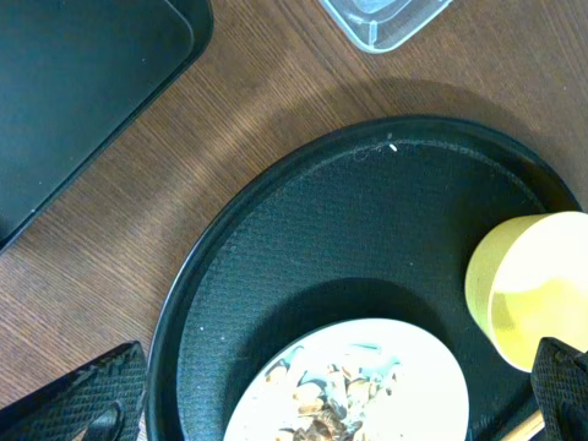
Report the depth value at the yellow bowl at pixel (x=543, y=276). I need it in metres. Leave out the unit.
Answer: 0.325
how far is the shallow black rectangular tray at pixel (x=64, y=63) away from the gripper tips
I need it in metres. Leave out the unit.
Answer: 0.219
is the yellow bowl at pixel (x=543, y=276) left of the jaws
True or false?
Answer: False.
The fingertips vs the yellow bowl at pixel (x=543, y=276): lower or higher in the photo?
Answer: Lower.
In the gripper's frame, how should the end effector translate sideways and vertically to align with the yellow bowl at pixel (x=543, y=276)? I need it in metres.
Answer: right by 0.164, then down by 0.112
